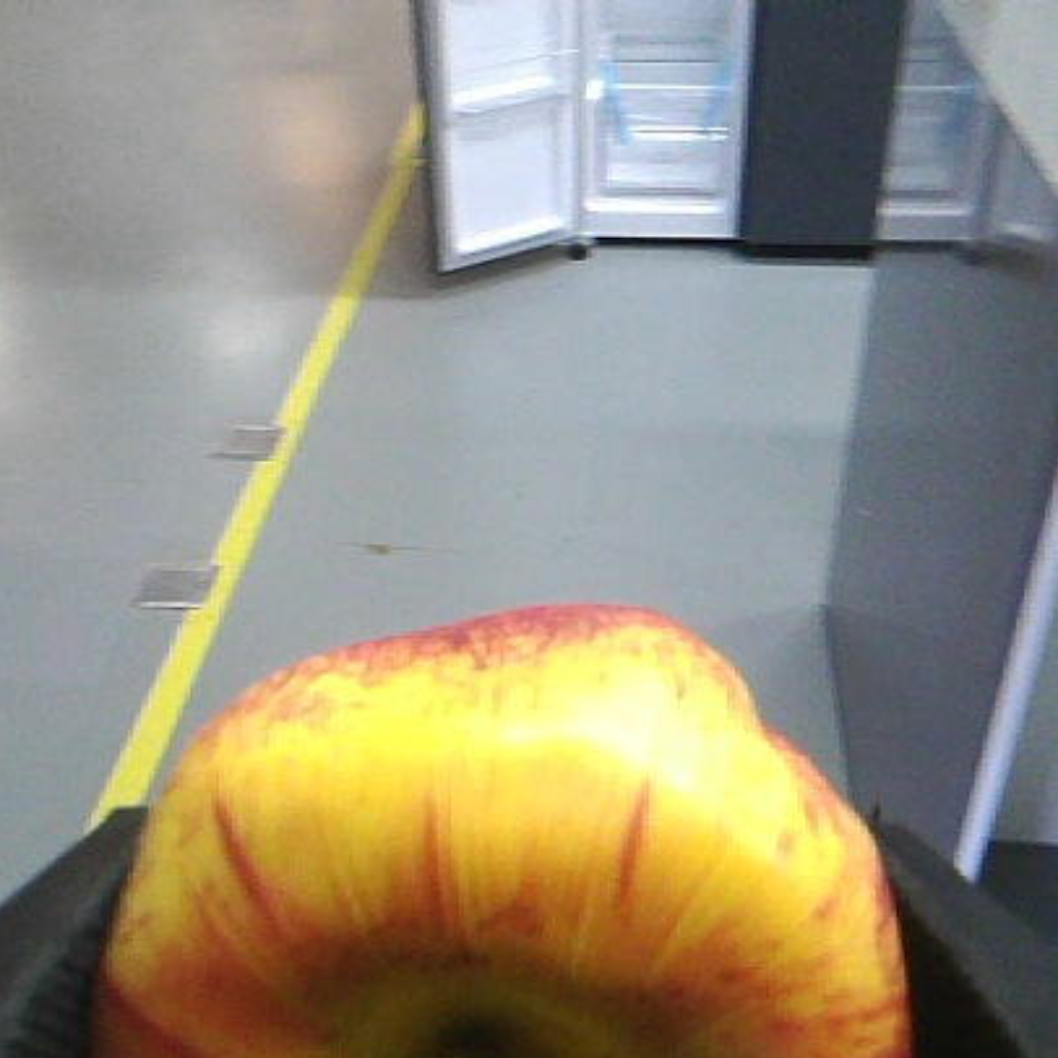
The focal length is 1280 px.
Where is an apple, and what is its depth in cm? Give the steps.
Position in the image: (501, 952)
Edges: (113, 927), (895, 927)
Apparent span = 895 − 113 = 782 px
Physical span ≈ 5.6 cm
Depth = focal length × physical span / apparent span = 1280 × 5.6 / 782 = 9.2 cm
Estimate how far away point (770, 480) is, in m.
2.294
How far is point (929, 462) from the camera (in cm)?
133.2
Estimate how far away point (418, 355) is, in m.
2.708
